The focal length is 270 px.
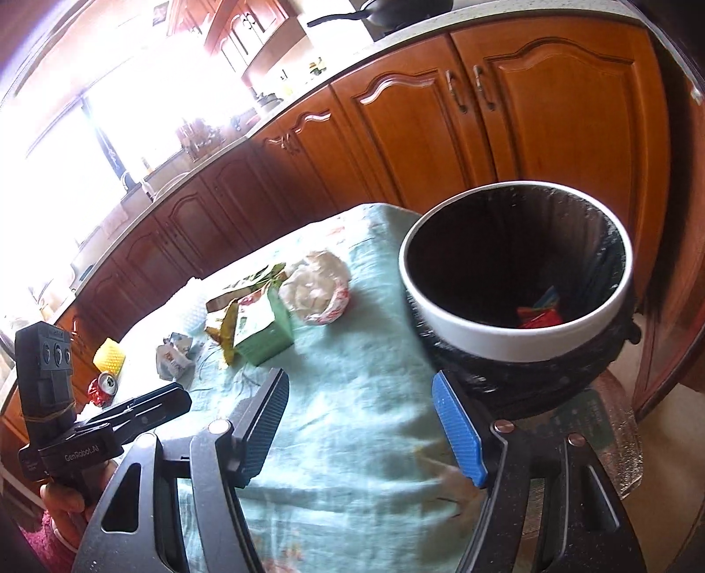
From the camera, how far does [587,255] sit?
19.6cm

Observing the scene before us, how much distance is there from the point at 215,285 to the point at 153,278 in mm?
1216

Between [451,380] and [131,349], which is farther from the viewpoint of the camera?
[131,349]

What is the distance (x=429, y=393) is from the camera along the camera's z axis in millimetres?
163

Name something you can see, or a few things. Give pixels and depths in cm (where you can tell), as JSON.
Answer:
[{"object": "white-rimmed trash bin", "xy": [507, 335], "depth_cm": 13.6}, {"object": "red crushed can", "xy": [102, 388]}]

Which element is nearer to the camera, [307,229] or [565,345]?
[565,345]

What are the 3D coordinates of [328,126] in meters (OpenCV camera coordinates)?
(-0.109, -0.642, 0.840)

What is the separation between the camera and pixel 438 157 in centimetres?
65.7

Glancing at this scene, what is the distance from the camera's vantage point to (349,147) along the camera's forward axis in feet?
2.846

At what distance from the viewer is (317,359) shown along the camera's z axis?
0.212 meters

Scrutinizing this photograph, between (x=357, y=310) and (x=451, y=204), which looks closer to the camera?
(x=357, y=310)

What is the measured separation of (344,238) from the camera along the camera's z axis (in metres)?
0.335

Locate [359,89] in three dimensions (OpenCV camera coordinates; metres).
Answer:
(0.004, -0.627, 0.623)

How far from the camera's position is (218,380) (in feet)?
0.834

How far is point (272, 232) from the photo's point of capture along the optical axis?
159.7 centimetres

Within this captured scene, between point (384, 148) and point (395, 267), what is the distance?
0.670 meters

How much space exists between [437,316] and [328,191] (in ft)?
3.774

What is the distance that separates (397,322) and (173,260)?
61.78 inches
